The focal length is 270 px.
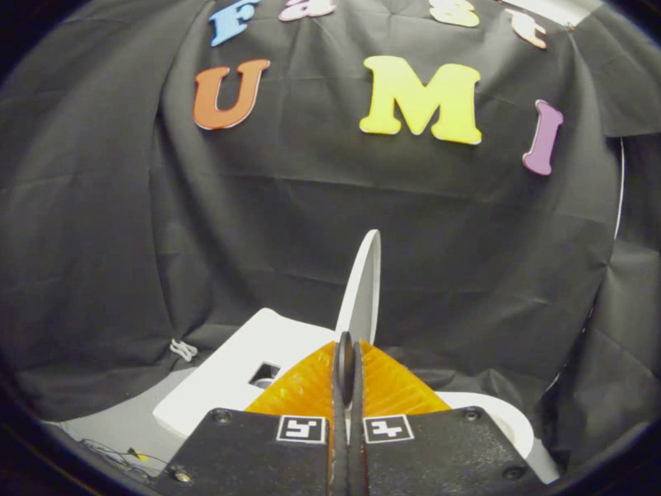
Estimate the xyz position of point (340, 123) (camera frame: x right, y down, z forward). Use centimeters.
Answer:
(2.6, -47.8, 79.9)

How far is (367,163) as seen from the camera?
32.47 inches

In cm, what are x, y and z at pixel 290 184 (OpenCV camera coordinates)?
(-14.6, -25.5, 91.2)

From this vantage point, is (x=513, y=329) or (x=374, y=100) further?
(x=513, y=329)

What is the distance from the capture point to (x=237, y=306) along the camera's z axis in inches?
46.01

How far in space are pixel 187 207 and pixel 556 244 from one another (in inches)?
59.55

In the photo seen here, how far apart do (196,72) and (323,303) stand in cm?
128.1

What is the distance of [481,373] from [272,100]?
64.09 inches

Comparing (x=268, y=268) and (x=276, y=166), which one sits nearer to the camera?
(x=276, y=166)

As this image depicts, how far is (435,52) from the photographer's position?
61.4 centimetres

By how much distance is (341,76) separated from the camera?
734mm

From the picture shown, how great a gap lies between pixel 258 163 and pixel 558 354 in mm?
1584

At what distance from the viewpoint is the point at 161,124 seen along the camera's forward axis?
83.4 centimetres

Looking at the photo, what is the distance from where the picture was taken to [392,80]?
695 millimetres

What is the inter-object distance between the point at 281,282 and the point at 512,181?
97.3 centimetres

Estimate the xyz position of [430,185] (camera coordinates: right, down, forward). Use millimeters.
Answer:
(324, -233, 803)

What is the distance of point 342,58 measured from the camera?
70.5 centimetres

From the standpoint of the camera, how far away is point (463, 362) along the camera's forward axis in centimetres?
101.0

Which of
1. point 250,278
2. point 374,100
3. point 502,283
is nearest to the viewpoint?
point 374,100

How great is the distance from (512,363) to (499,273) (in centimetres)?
55.2

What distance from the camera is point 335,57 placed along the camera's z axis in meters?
0.71

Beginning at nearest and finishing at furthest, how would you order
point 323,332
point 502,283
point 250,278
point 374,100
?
point 323,332
point 374,100
point 502,283
point 250,278

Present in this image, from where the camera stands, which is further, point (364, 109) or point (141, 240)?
point (141, 240)
